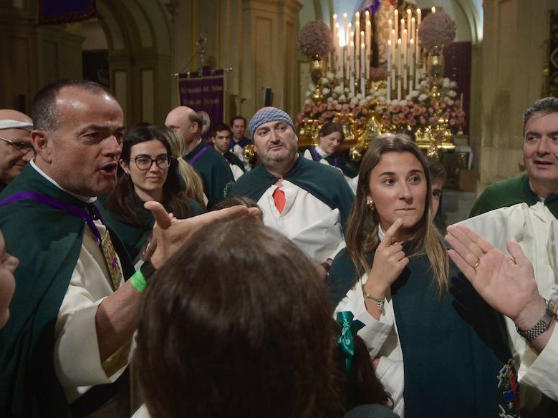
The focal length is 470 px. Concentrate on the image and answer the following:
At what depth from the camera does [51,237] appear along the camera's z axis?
197cm

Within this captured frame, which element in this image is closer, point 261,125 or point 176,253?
point 176,253

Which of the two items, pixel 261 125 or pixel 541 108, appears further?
pixel 261 125

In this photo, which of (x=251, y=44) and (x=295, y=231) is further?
(x=251, y=44)

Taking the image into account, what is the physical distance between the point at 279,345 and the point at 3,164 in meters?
3.50

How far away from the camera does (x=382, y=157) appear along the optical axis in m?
2.22

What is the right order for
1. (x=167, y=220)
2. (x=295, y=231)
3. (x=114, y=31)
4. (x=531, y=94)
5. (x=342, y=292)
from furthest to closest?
(x=114, y=31)
(x=531, y=94)
(x=295, y=231)
(x=342, y=292)
(x=167, y=220)

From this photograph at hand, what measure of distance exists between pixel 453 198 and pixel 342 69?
10.0 ft

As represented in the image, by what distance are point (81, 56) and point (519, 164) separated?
484 inches

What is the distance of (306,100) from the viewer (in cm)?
759

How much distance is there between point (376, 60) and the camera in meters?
7.39

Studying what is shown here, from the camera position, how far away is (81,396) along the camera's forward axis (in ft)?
6.51

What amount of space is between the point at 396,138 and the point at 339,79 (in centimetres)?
508

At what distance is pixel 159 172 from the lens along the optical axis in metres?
3.41

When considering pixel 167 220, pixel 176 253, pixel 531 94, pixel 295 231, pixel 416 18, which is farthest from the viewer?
pixel 416 18

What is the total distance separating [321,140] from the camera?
19.5 feet

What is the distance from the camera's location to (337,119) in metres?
6.77

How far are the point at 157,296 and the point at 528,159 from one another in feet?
7.80

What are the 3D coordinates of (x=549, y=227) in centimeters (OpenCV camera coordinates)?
(149, 11, 241)

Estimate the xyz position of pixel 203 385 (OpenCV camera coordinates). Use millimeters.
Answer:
(-107, 264, 762)

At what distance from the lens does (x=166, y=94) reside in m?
16.2

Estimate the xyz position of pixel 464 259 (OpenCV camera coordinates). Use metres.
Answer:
(0.66, 0.18, 1.61)

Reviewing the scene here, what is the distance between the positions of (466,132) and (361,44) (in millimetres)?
8537
